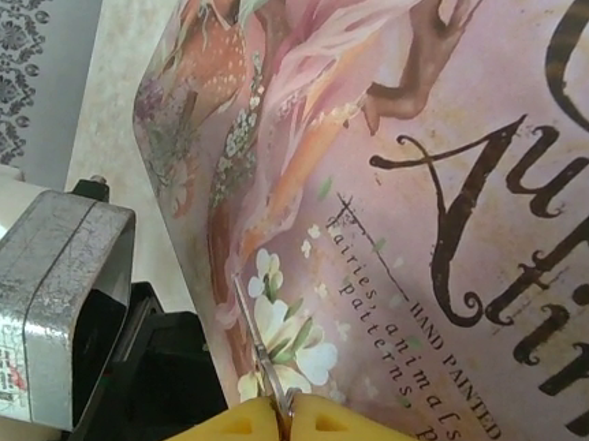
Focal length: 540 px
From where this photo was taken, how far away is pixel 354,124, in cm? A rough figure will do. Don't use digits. eleven centimetres
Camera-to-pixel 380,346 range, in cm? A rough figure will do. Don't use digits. ten centimetres
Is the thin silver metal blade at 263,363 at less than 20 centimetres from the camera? yes
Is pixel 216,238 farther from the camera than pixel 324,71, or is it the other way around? pixel 216,238
